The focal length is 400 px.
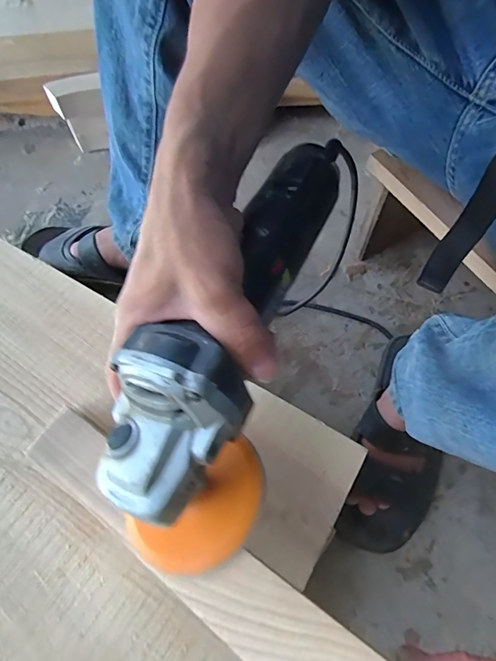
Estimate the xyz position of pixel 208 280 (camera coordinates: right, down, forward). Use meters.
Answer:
(-0.020, -0.025, 0.203)

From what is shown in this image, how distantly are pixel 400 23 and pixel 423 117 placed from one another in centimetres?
7.3

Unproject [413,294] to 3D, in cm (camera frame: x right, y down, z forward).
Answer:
(24.7, -5.4, 59.6)

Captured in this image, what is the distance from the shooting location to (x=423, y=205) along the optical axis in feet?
1.522

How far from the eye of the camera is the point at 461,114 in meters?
0.318

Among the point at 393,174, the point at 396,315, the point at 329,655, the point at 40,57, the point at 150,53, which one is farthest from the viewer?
the point at 40,57

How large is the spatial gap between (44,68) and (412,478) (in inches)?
33.20

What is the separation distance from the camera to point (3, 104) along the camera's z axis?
71.9cm

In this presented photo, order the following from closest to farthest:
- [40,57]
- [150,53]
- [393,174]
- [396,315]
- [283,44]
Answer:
[283,44] < [150,53] < [393,174] < [396,315] < [40,57]

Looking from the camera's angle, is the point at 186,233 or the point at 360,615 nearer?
the point at 186,233

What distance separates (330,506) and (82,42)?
2.598 feet

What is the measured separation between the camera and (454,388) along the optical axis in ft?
0.874

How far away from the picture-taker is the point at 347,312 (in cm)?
58.2

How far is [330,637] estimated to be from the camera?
0.193m

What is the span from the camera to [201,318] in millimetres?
210

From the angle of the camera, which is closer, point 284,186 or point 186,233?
point 186,233

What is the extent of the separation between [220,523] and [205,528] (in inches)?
0.42

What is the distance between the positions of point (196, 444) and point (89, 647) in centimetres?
20.5

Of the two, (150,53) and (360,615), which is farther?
(360,615)

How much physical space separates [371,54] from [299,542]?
15.97 inches

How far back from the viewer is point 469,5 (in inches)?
11.08

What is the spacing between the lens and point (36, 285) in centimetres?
42.9

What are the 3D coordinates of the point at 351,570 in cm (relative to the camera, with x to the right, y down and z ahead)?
(11.6, 26.9, 44.7)
